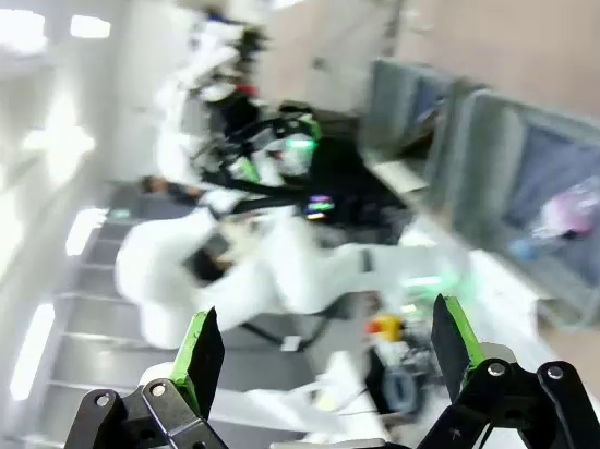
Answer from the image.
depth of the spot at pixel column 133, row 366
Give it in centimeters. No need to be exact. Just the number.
296
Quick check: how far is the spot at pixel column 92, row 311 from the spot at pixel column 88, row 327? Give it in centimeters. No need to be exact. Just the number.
22
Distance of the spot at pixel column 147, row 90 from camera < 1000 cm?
yes
